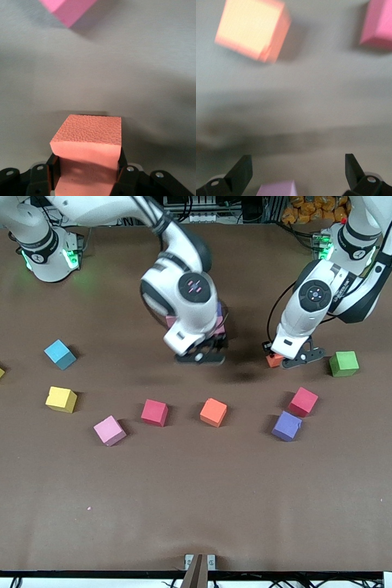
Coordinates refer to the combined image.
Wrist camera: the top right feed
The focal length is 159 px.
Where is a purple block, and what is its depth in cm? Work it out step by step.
Pixel: (278, 189)
Endpoints: (260, 188), (295, 188)
Size in the image = 295 - 260 = 35 px
Physical size ~ 6.3 cm
Distance from the camera = focal length * physical size / size in the image = 159 * 6.3 / 35 = 28.6 cm
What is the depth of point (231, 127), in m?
0.262
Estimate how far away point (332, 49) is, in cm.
23.3
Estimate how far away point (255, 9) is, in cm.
16.4
